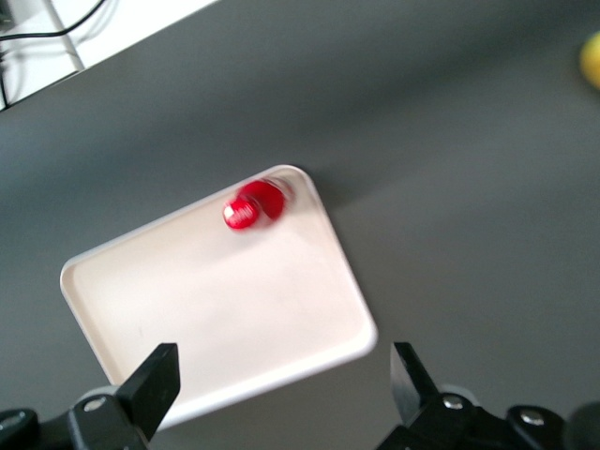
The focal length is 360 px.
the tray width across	15.2 in
